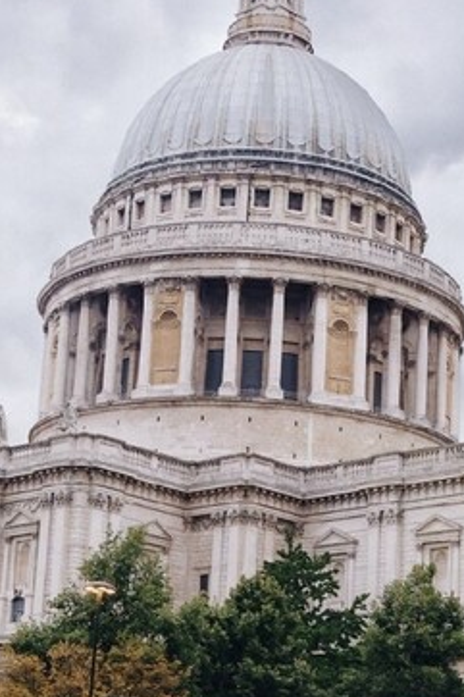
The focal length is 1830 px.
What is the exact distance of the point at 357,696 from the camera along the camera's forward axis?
63.8m

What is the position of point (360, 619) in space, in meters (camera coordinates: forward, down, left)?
(70.07, 10.41, -4.96)

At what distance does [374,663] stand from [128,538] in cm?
1193

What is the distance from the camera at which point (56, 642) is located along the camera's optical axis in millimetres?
65642

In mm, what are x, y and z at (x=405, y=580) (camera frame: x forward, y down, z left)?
(69700, 8870, -6626)

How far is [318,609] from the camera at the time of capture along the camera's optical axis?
2875 inches

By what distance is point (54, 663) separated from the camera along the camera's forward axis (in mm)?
62995

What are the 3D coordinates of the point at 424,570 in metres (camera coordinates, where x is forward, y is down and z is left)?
(67.85, 8.27, -7.17)

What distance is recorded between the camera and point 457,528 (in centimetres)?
7701

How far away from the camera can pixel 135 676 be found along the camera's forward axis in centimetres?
6146

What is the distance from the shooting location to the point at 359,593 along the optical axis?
259 ft

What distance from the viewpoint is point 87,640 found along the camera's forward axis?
6502 cm

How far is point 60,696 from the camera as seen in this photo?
61.2 m

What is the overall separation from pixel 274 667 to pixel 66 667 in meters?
7.14

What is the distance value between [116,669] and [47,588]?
58.6ft

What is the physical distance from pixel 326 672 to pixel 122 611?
7.77m
